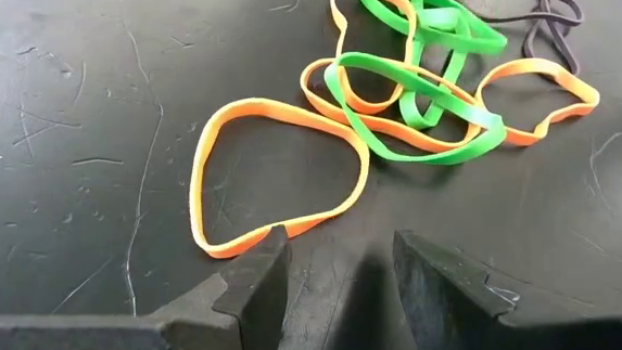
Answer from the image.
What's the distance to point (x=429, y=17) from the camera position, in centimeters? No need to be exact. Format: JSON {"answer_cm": 16}
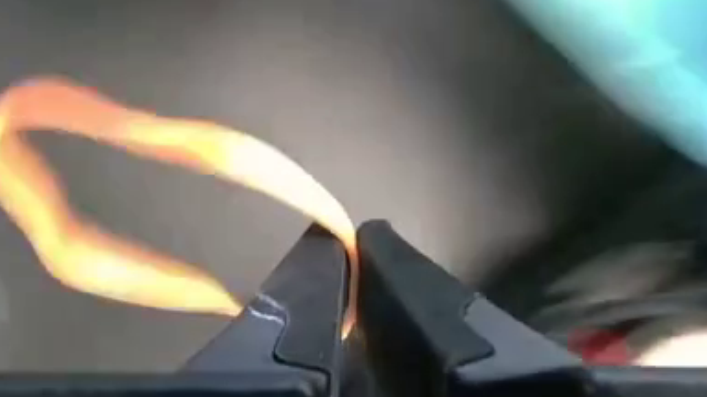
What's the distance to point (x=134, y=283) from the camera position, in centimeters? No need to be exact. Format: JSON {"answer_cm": 22}
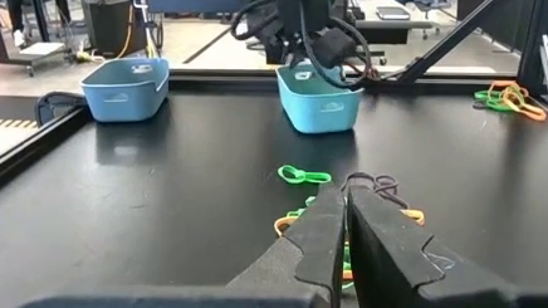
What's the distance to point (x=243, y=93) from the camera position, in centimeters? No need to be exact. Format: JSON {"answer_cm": 69}
